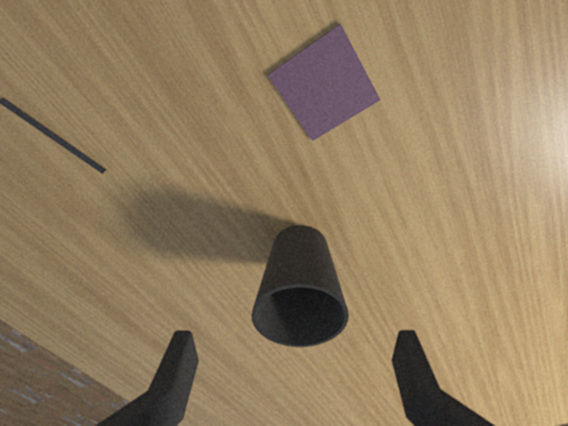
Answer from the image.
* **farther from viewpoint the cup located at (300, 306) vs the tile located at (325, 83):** The cup.
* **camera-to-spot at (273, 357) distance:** 449 mm.
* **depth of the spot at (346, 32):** 233 mm.
